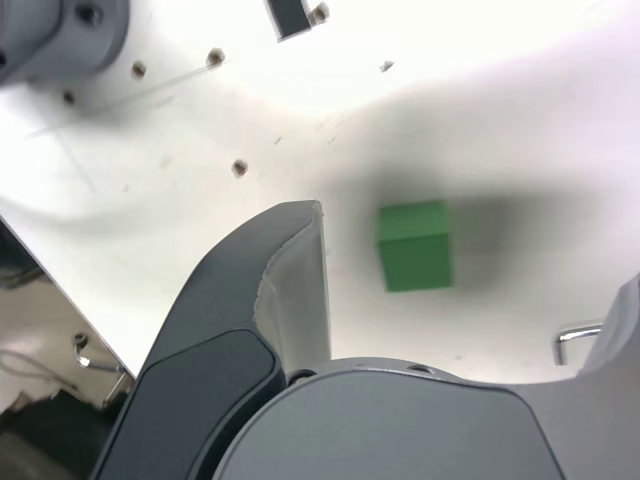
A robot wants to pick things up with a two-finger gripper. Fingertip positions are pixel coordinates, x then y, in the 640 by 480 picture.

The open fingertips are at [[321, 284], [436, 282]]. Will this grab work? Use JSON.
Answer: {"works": false, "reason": "slips"}

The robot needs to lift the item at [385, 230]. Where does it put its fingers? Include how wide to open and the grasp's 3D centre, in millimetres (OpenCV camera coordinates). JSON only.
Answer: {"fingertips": [[367, 243], [466, 232]], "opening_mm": 62, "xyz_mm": [63, -1, 250]}

